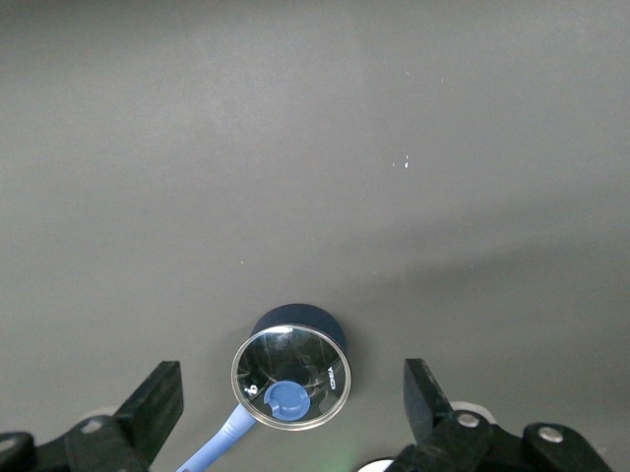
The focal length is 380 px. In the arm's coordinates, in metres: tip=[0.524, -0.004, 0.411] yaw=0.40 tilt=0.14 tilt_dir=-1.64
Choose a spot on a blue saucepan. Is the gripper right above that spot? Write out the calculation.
Blue saucepan: pixel (290, 379)
Where the gripper would land: (329, 222)
Error right in the image ≈ -0.052 m
Error up in the image ≈ -0.204 m
Image right, in the arm's axes = (cos(yaw), sin(yaw)) = (cos(0.40), sin(0.40)) = (0.921, 0.389)
Image up, in the arm's axes = (-sin(yaw), cos(yaw)) = (-0.389, 0.921)
Move = error right * image right + error up * image up = -0.052 * (0.921, 0.389) + (-0.204) * (-0.389, 0.921) = (0.031, -0.208) m
Target = tip + move = (0.524, -0.004) + (0.031, -0.208) = (0.555, -0.212) m
Distance to move = sqrt(0.031^2 + (-0.208)^2) = 0.210 m
Lined up (within 0.02 m)? 0.210 >= 0.02, so no
